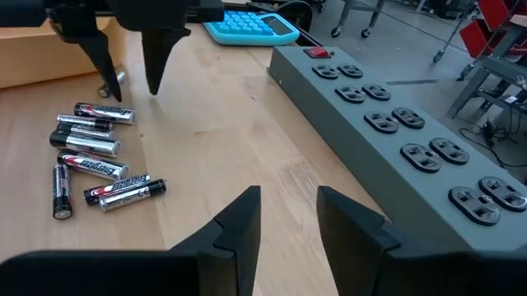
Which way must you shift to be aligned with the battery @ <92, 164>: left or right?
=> Left.
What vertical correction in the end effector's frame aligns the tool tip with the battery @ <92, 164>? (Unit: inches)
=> 0.9in down.
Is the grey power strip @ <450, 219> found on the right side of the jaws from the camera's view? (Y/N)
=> Y.
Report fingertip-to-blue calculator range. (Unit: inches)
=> 15.1in.
